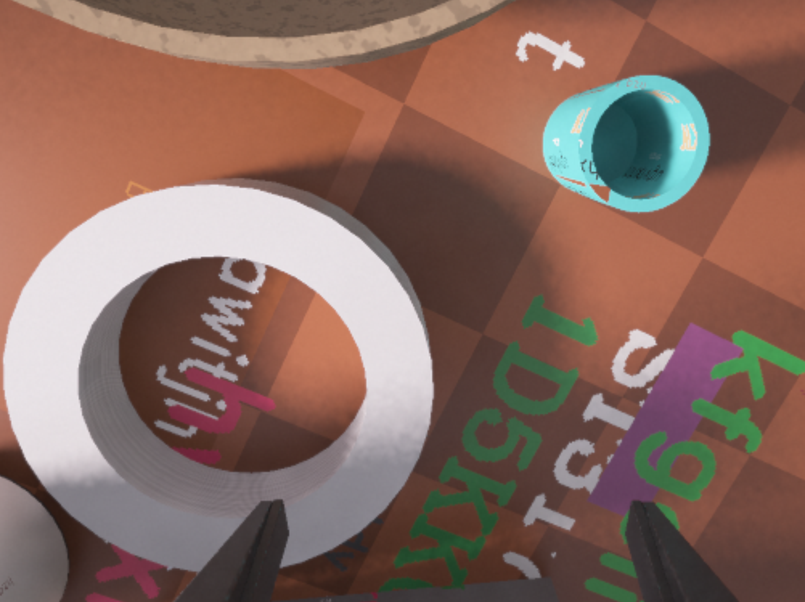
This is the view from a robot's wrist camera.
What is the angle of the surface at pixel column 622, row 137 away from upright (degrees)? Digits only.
90
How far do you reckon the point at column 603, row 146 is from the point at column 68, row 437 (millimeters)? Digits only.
169
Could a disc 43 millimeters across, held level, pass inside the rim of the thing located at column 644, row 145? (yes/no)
no
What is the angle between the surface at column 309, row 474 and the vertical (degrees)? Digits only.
0
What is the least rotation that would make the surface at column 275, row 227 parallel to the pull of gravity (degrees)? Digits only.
90
